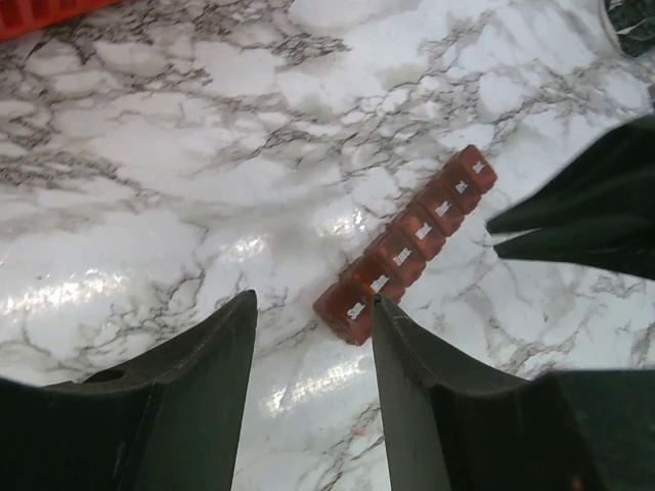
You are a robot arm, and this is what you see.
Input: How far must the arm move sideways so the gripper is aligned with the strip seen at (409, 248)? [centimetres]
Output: right by 6.4 cm
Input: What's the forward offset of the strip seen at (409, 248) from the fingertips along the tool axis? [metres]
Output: 0.108 m
